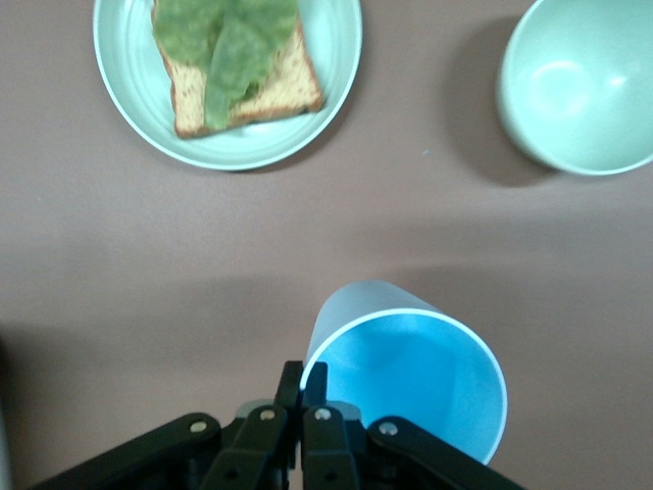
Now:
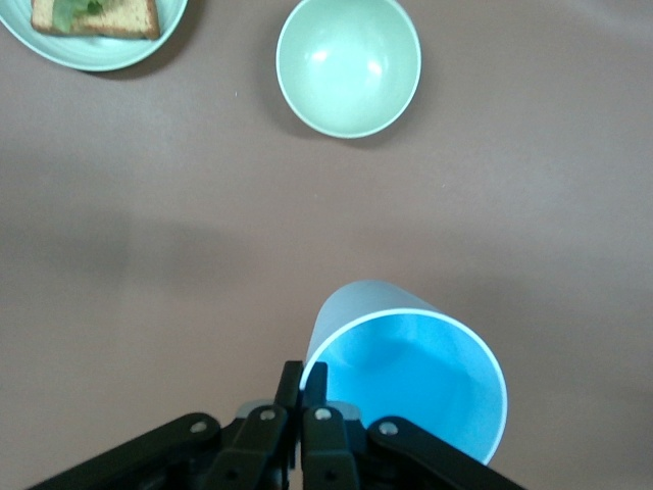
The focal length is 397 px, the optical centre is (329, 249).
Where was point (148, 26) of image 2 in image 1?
[314, 95]
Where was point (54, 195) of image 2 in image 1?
[219, 330]
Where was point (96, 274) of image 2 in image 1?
hidden
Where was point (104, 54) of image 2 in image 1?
[261, 146]
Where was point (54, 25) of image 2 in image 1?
[205, 124]
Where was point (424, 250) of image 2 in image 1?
out of view
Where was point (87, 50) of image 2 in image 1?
[240, 146]
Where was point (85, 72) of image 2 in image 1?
[236, 172]
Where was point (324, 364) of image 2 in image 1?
on the gripper
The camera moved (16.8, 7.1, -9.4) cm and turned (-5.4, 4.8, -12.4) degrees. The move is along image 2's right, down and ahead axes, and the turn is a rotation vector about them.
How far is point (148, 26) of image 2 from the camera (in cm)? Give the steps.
Same point in image 1: (314, 95)
Lens distortion: small
Corrected for the turn = (314, 95) rotated by (5.4, -4.8, 12.4) degrees = (319, 47)
Parallax in x = 319 − 148 = 171 px
Pixels from centre = 319 − 329 = -10 px
Depth = (focal length × move right − pixels from centre × move ahead) ÷ parallax = (397 × 16.8 − (-10) × (-9.4)) ÷ 171 = (6669.6 − 94) ÷ 171 = 6575.6 ÷ 171 = 38.5 cm
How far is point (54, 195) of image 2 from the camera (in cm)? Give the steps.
Same point in image 1: (219, 330)
Lens distortion: small
Corrected for the turn = (219, 330) rotated by (5.4, -4.8, 12.4) degrees = (173, 264)
Parallax in x = 173 − 54 = 119 px
Pixels from centre = 173 − 329 = -156 px
Depth = (focal length × move right − pixels from centre × move ahead) ÷ parallax = (397 × 16.8 − (-156) × (-9.4)) ÷ 119 = (6669.6 − 1466.4) ÷ 119 = 5203.2 ÷ 119 = 43.7 cm
